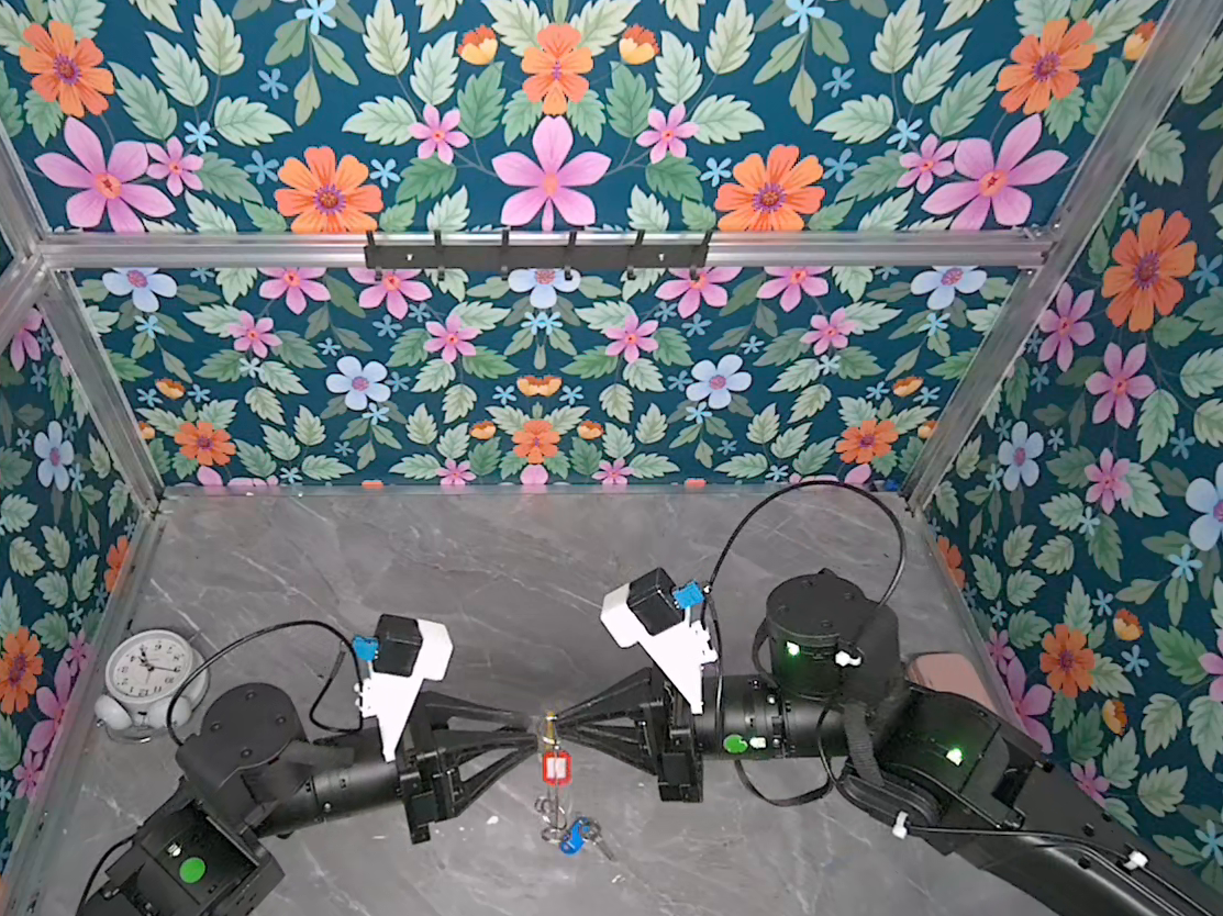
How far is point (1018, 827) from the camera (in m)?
0.44
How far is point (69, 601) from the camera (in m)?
1.07
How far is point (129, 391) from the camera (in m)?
1.13
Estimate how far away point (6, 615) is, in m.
0.94
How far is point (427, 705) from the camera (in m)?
0.57
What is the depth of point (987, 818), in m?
0.44
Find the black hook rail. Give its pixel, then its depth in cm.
(502, 257), 93.3 cm
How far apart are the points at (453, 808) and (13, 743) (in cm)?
66.5
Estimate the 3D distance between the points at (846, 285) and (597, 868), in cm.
76.9
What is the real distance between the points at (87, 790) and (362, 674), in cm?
59.4
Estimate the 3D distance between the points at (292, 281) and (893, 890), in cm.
98.5
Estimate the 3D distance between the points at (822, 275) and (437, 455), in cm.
57.5
